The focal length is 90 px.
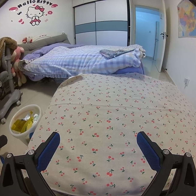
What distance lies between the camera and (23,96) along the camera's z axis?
39.86 inches

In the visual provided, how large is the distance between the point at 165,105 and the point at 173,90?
21.8cm

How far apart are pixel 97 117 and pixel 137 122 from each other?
127mm

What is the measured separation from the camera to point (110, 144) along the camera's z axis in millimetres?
208

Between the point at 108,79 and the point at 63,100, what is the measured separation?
27.2 centimetres

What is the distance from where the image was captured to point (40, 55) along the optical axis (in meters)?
1.17

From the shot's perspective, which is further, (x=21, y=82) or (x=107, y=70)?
(x=21, y=82)

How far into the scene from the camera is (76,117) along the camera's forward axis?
290mm

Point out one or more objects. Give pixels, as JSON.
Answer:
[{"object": "bin", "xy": [16, 132]}]

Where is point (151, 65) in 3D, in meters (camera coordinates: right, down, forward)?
(1.515, -0.954, 2.240)

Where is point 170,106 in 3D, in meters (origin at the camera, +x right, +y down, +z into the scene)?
(0.323, 0.029, 0.323)

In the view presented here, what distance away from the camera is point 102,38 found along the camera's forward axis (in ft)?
7.17

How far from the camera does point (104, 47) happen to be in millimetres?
1343

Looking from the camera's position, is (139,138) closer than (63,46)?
Yes

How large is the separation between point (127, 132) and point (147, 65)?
2.54 metres

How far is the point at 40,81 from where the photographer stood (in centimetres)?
127.6

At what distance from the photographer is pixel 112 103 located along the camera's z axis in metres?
0.34

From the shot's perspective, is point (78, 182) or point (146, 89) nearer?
point (78, 182)
